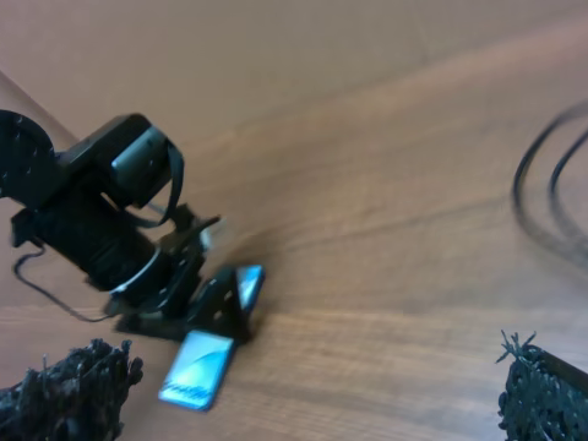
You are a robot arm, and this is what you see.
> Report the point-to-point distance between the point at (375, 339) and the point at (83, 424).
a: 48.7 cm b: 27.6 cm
b
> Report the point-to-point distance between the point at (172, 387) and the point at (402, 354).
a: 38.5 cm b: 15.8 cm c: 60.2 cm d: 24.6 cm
d
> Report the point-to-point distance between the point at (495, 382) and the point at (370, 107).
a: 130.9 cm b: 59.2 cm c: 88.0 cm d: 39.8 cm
d
